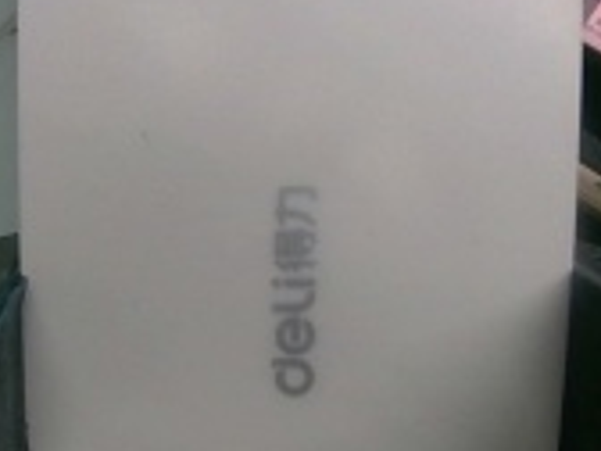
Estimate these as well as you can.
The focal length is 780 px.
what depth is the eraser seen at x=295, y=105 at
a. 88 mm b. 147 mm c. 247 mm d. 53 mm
a.
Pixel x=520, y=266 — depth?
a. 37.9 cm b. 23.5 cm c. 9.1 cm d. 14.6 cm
c.
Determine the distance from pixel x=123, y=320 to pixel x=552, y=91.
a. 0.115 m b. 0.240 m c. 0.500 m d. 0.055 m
d.
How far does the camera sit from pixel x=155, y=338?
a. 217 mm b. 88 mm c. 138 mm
b.
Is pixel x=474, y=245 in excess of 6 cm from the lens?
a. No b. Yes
b.
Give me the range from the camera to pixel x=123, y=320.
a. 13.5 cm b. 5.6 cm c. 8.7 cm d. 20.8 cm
c.
